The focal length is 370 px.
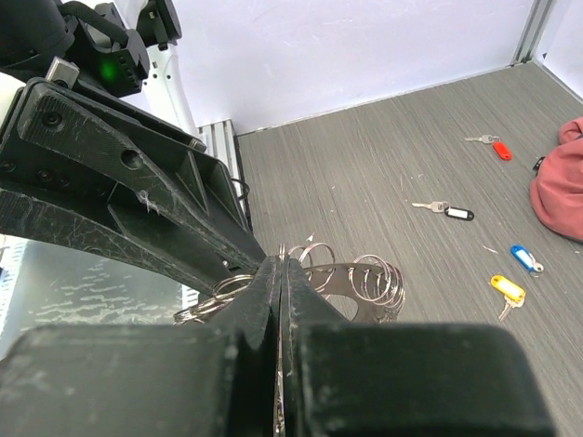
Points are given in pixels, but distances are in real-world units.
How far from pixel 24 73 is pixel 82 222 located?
0.102 metres

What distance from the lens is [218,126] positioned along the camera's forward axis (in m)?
0.862

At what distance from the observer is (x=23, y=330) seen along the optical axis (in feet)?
2.047

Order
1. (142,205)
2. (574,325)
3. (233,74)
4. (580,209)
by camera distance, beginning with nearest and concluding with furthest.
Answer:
(142,205) < (574,325) < (580,209) < (233,74)

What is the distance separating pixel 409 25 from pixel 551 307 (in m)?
0.608

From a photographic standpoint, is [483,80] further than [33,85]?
Yes

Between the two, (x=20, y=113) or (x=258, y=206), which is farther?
(x=258, y=206)

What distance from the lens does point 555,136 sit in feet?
2.300

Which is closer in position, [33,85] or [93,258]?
[33,85]

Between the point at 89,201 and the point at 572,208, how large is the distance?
64.9 cm

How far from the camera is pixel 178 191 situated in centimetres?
16.8

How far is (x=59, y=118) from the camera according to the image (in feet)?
0.473

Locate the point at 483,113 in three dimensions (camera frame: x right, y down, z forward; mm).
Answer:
(403, -219, 765)

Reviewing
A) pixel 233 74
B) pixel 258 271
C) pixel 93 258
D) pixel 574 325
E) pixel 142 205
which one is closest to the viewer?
pixel 258 271

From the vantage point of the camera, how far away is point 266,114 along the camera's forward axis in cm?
88.3

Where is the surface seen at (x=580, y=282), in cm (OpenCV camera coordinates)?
(42.3, 9.3, 53.4)

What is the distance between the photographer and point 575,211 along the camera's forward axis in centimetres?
55.3

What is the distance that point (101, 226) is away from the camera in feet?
0.539

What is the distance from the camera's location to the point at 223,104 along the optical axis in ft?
2.761

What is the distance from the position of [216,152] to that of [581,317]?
0.706 meters

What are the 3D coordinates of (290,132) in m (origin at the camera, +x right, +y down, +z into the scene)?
(-0.002, -0.194, 0.825)

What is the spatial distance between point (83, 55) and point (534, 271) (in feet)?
2.057

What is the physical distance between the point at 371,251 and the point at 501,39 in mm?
628
